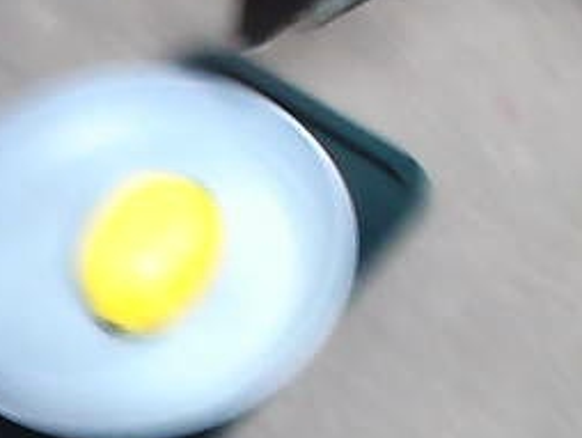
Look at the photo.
Question: will need to grip the lemon near <154, 237>, how wide is it
Tell me briefly.
Answer: It's about 5.9 centimetres across.

